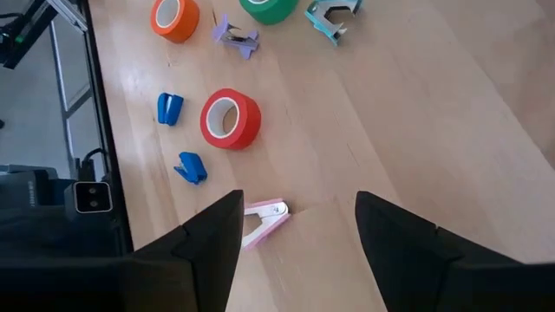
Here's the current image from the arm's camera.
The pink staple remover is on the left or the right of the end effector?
left
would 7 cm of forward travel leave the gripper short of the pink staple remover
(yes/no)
yes
